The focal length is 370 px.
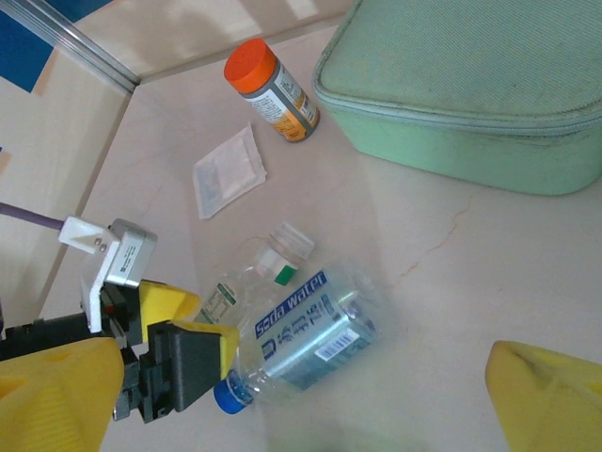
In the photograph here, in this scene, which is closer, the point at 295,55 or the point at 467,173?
the point at 467,173

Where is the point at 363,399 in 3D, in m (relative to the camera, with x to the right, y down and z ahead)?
(0.050, 0.135, 0.287)

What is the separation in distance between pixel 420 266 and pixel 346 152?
0.478 feet

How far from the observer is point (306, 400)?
1.017 feet

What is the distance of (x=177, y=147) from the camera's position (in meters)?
0.557

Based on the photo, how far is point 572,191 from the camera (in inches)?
10.18

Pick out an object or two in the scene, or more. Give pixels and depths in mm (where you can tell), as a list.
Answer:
- mint green box (470, 85): 234 mm
- soda water bottle (301, 339)

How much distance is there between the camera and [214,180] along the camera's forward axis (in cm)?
47.5

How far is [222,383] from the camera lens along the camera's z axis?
30.7cm

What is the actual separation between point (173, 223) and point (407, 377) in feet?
1.156

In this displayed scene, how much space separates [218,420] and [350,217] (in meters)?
0.230

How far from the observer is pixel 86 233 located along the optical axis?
0.274m

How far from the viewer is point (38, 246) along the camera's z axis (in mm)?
651

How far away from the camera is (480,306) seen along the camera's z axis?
26.7 cm

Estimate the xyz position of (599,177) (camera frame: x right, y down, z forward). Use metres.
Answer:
(0.210, -0.034, 0.256)

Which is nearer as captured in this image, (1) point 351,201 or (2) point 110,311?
(2) point 110,311

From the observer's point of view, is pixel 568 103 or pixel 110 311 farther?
pixel 110 311

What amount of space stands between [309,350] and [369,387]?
0.064 metres
